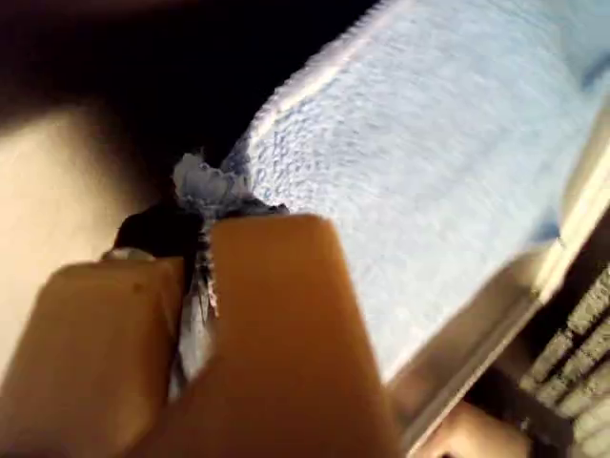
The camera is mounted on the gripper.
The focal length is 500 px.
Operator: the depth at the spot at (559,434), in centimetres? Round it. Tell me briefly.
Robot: The depth of the spot at (559,434) is 111 cm.
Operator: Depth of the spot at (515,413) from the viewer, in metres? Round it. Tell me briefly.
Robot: From the viewpoint of this photo, the spot at (515,413) is 1.10 m away.
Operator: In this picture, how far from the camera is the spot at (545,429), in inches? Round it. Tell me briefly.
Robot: Along the camera's viewing axis, the spot at (545,429) is 43 in out.
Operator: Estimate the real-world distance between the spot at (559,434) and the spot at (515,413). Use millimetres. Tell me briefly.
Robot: distance from the spot at (559,434) to the spot at (515,413) is roughly 119 mm
